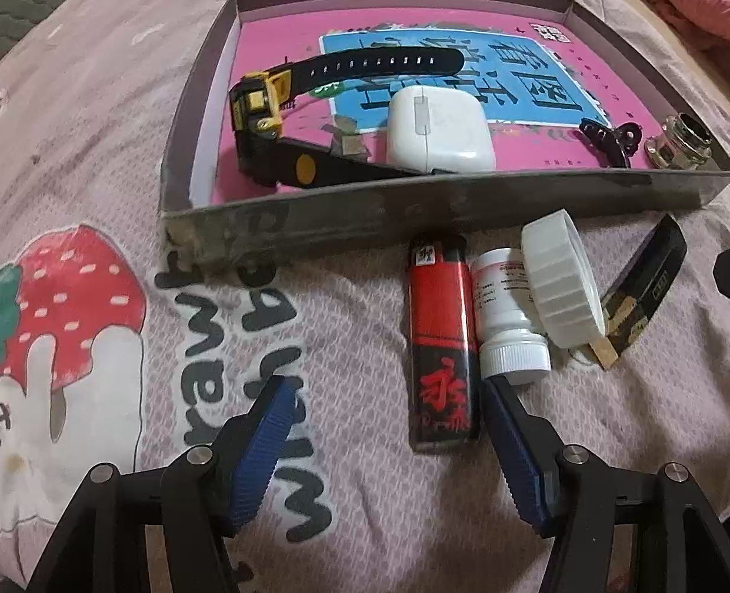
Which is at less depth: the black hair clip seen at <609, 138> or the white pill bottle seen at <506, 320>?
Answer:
The white pill bottle, it seems.
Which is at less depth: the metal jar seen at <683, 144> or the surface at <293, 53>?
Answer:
The metal jar seen at <683, 144>, it seems.
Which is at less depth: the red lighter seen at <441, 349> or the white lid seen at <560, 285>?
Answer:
The white lid, it seems.
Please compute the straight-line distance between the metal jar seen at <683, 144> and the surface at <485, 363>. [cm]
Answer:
My estimate is 18 cm.
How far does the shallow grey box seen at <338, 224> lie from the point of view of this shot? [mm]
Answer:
Depth: 123 mm.
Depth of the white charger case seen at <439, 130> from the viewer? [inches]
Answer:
Approximately 5 in.
